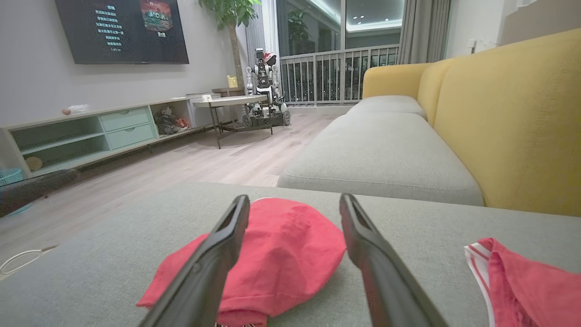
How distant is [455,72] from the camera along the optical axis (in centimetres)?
104.7

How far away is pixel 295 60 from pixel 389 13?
5.205ft

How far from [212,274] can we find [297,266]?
16.6cm

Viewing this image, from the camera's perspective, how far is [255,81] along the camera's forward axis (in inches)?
119.67

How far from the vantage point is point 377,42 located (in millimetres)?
3335

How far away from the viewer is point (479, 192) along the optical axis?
54.3cm

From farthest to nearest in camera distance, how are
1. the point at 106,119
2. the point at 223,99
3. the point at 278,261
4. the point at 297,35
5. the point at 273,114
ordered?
1. the point at 297,35
2. the point at 273,114
3. the point at 223,99
4. the point at 106,119
5. the point at 278,261

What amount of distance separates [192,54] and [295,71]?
1.848 metres

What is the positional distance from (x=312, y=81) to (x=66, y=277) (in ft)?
13.747

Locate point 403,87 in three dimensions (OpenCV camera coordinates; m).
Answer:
(1.234, -1.037, 2.436)

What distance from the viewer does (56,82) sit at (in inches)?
65.28

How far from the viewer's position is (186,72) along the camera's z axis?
2.772 meters

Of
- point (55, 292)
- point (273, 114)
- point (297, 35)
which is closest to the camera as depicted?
point (55, 292)

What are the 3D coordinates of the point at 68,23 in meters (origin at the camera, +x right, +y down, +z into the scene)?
(-1.740, -1.239, 1.636)

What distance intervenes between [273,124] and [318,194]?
2771mm

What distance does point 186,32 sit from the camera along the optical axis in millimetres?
2683

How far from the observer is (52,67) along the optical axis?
63.94 inches

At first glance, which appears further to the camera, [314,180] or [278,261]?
[314,180]

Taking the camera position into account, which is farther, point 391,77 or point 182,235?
point 391,77

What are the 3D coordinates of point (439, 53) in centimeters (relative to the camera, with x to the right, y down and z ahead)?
(194.4, -168.0, 286.7)

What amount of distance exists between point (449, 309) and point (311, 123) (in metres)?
3.136

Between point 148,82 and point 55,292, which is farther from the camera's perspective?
point 148,82

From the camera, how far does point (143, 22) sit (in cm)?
216.5
